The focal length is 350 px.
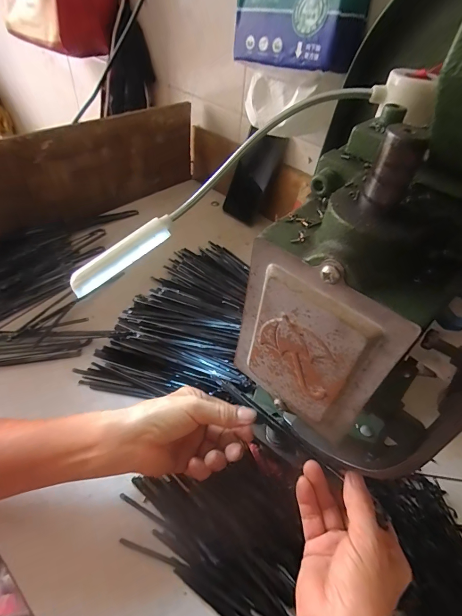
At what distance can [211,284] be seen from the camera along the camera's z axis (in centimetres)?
52.2

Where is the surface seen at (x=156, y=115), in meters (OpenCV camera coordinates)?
(-0.143, -0.368, 0.662)

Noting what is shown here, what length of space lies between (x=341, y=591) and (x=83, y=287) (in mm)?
269

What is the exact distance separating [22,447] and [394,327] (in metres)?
0.281

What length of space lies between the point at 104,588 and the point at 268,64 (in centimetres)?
63.4

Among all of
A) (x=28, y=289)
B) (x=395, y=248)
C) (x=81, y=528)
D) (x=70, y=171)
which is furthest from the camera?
(x=70, y=171)

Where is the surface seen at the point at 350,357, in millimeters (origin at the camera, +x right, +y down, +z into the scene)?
(60, 25, 174)

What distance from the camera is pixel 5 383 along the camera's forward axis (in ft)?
1.328

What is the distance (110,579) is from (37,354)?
10.08 inches

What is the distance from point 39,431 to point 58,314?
0.222m

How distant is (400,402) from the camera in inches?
8.74

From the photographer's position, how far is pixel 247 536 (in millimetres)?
303

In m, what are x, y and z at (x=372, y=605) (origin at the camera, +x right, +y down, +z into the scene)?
(0.088, 0.184, 0.215)

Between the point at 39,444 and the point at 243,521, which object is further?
the point at 243,521

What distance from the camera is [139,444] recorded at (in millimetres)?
271

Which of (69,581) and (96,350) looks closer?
(69,581)

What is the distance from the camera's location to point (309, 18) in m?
0.425

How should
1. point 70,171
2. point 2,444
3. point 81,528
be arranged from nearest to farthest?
point 2,444
point 81,528
point 70,171

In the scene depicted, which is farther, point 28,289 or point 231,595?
point 28,289

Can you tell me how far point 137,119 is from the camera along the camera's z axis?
64.0cm

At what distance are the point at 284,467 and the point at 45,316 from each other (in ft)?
1.153

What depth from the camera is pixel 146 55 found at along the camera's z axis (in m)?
0.666

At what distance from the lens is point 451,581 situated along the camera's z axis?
296 millimetres
